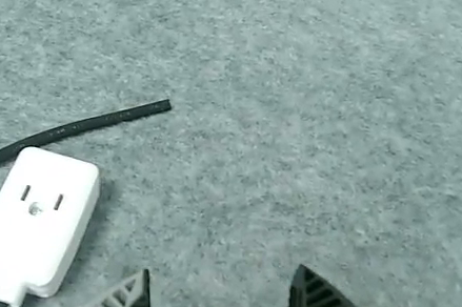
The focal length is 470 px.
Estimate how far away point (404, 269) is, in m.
0.198
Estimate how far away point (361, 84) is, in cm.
25.2
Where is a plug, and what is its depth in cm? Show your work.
Location: (34, 228)
Edge pixels: (3, 302), (63, 156)
Apparent size = √((63 − 3)² + (302 − 156)²) = 158 px
Physical size ≈ 5.4 cm
Depth = focal length × physical size ÷ apparent size = 470 × 5.4 ÷ 158 = 16.1 cm
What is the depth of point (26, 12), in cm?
23.6
